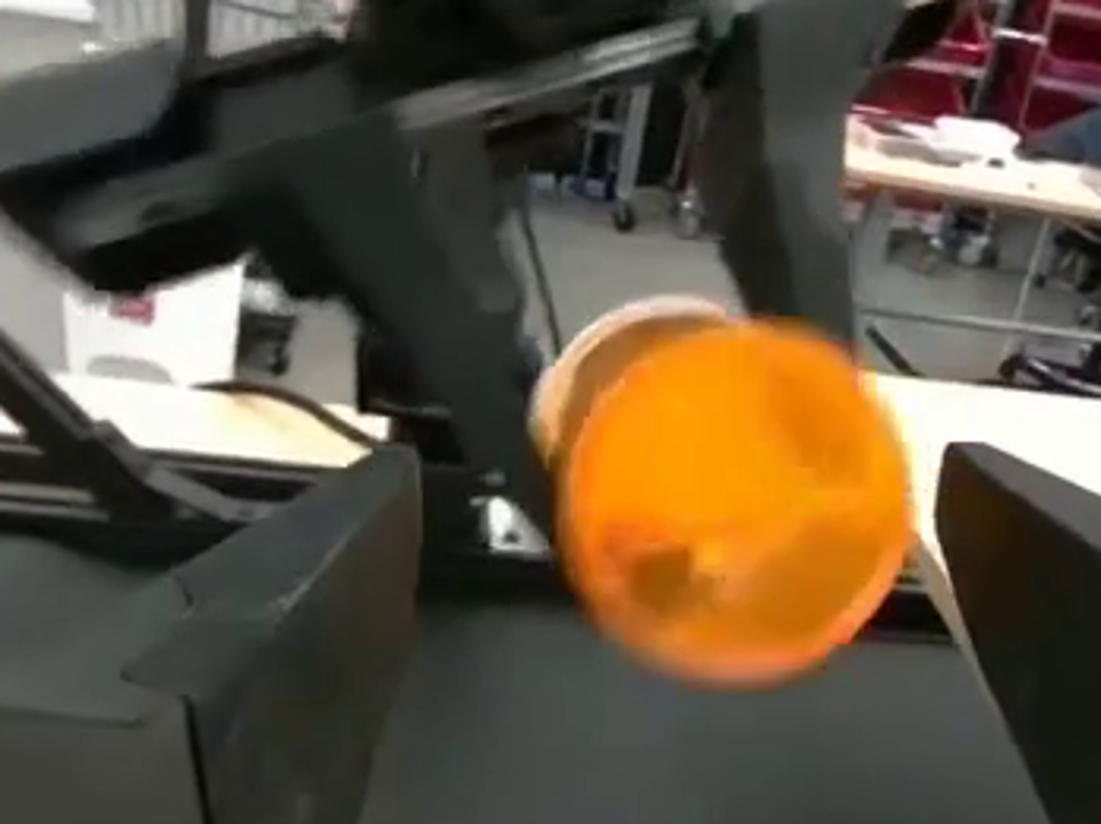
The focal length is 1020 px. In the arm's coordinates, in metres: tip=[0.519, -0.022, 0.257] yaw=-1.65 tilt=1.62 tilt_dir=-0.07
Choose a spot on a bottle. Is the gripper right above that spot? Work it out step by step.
Bottle: pixel (730, 503)
Spot straight below the gripper: (659, 572)
Gap right in the picture: about 0.007 m
Gap up in the picture: about 0.006 m
Picture right, in the arm's axes = (cos(yaw), sin(yaw)) = (cos(-1.65), sin(-1.65)) = (-0.079, -0.997)
Picture up, in the arm's axes = (-sin(yaw), cos(yaw)) = (0.997, -0.079)
Move = gap right * picture right + gap up * picture up = 0.007 * (-0.079, -0.997) + 0.006 * (0.997, -0.079) = (0.005, -0.007) m
Target = tip + move = (0.519, -0.022) + (0.005, -0.007) = (0.524, -0.029) m
Length of the move = sqrt(0.005^2 + (-0.007)^2) = 0.009 m
Lined up (within 0.02 m)? 0.009 < 0.02, so yes
